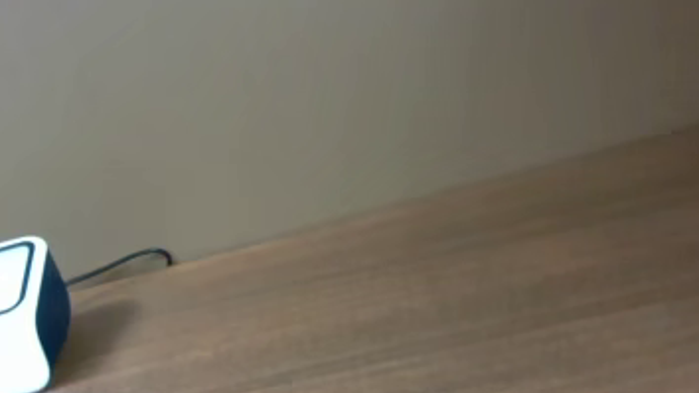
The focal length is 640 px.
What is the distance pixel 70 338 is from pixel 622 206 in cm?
47.6

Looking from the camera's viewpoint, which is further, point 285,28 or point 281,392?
point 285,28

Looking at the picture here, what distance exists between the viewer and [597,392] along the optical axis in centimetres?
35.2

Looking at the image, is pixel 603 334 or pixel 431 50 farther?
pixel 431 50

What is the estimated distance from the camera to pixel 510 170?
25.27 inches

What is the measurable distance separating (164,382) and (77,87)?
276 millimetres

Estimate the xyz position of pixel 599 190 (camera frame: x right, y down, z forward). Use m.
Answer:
(0.211, -0.004, 0.571)

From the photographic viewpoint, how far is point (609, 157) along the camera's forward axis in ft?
2.05

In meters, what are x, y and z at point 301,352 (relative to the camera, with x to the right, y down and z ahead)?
(-0.035, 0.109, 0.443)

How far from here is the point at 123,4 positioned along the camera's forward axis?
534mm

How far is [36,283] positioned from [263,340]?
0.19 m

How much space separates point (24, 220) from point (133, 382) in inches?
9.29

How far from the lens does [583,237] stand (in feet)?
1.65

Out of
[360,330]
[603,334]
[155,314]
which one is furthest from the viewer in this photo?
[155,314]

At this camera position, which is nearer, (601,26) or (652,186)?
(652,186)

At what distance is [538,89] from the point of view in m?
0.62

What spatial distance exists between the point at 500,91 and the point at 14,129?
0.45 m

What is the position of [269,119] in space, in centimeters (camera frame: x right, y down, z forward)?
(-7.5, -7.0, 58.8)

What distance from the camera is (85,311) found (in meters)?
0.57

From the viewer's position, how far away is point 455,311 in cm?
45.1

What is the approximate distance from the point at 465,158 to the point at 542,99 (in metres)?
0.09

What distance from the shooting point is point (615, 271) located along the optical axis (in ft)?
1.49

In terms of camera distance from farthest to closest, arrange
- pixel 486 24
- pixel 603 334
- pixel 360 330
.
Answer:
pixel 486 24
pixel 360 330
pixel 603 334
